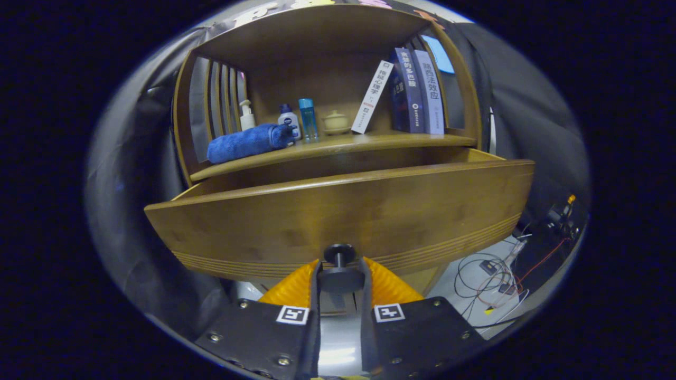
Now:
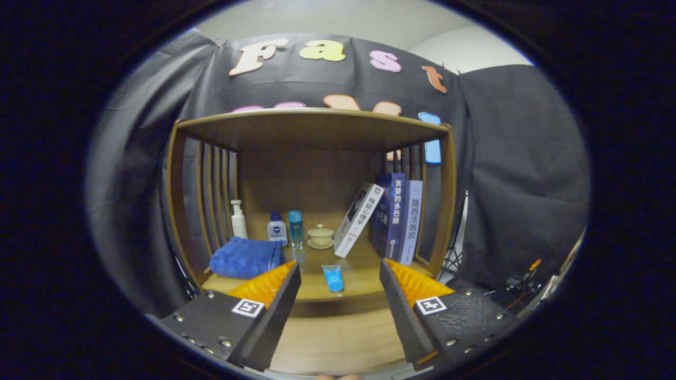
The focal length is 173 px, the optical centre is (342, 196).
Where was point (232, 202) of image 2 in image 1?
[241, 104]
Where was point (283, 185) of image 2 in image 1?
[293, 87]
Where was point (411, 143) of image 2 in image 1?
[410, 36]
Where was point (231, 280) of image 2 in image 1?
[228, 162]
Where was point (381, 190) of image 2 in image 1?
[390, 64]
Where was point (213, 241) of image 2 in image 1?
[217, 137]
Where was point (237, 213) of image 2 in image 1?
[246, 112]
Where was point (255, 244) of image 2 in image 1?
[261, 127]
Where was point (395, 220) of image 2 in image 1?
[411, 83]
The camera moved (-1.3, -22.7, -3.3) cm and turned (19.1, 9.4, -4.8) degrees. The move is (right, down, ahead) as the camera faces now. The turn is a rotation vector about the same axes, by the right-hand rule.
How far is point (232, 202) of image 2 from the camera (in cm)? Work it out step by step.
In image 1: (241, 104)
Lens distortion: too large to triangulate
Estimated depth ≈ 44.8 cm
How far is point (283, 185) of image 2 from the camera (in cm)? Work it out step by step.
In image 1: (293, 87)
Lens distortion: too large to triangulate
Estimated depth ≈ 56.7 cm
